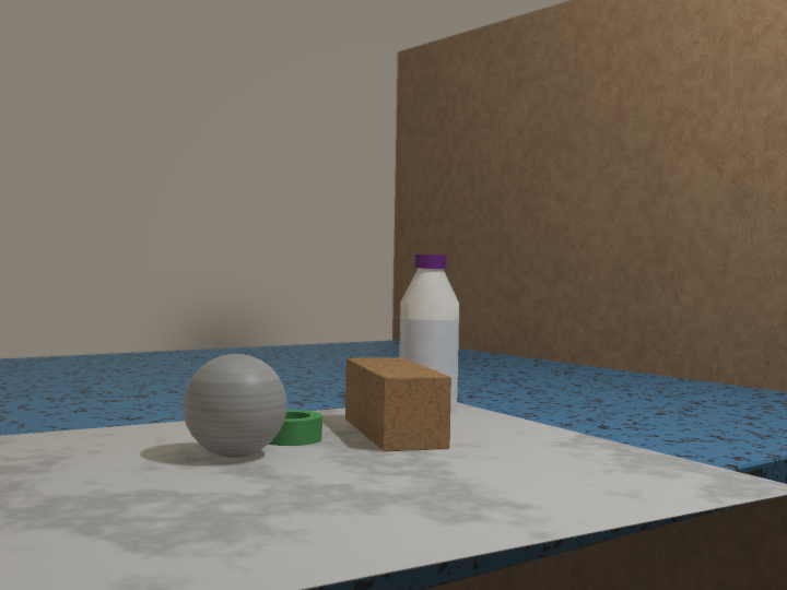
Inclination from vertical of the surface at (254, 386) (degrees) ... 28°
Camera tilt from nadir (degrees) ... 88°
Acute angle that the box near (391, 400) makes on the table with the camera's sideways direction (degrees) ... 75°
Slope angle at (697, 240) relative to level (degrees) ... 90°
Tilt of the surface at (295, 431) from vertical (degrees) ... 0°
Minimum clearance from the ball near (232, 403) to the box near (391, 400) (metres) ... 0.072 m
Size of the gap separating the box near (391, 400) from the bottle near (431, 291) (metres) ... 0.021 m
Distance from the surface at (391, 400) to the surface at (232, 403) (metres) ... 0.123 m
